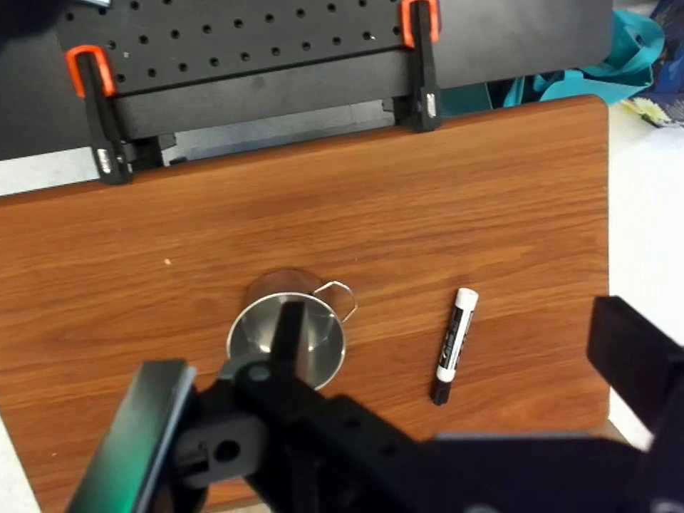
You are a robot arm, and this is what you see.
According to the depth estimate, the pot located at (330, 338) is 47 centimeters from the camera.
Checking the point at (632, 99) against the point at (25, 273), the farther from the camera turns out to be the point at (632, 99).
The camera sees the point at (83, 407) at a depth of 51 centimeters.
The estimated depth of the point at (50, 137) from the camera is 45 centimeters.
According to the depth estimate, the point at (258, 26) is 43 centimeters from the camera.
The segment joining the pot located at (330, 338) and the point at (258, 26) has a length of 27 centimeters.
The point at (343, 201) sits 47 centimeters from the camera.
